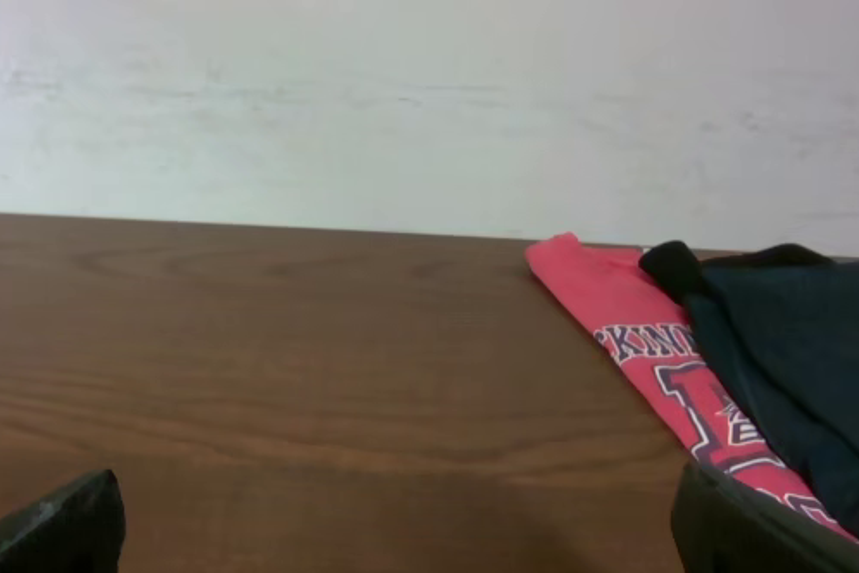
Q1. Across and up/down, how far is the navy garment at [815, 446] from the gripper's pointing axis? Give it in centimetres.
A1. right 23.8 centimetres, down 13.0 centimetres

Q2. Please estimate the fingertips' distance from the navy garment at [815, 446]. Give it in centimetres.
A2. 32.7 centimetres

